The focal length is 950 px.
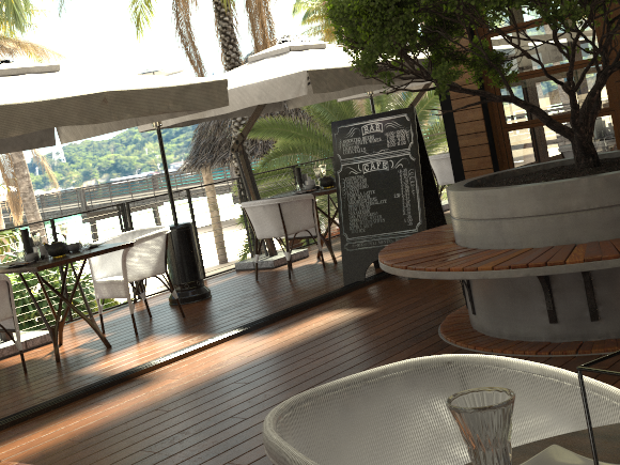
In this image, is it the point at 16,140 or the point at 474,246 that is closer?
the point at 474,246

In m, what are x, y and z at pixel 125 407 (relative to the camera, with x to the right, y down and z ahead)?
(-1.04, 0.98, 5.37)

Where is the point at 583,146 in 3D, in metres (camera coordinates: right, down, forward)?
(1.52, -0.48, 5.39)

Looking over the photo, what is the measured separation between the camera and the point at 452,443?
2.14m

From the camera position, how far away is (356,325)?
6490 millimetres

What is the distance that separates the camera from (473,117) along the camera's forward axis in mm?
9109

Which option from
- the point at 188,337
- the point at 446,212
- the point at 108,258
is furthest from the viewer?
the point at 446,212

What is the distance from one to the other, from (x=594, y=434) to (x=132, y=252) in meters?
6.23

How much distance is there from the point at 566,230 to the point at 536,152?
4.11 meters

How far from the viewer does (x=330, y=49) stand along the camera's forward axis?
9707 mm

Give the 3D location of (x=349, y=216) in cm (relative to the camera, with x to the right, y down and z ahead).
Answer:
(33, -14, 817)

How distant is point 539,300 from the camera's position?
16.9 feet

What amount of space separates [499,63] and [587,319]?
2.15 m

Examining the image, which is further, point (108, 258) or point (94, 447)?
point (108, 258)

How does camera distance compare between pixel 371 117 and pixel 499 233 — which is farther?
pixel 371 117

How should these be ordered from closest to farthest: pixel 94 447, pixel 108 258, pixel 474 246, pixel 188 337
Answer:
1. pixel 94 447
2. pixel 474 246
3. pixel 188 337
4. pixel 108 258

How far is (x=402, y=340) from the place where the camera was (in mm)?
5834

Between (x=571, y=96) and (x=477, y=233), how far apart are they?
92 centimetres

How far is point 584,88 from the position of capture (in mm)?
8530

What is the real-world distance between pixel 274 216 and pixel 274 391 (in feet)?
13.2

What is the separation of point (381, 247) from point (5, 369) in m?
3.16

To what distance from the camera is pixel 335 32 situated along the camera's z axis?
518cm

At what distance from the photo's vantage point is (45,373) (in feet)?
22.0
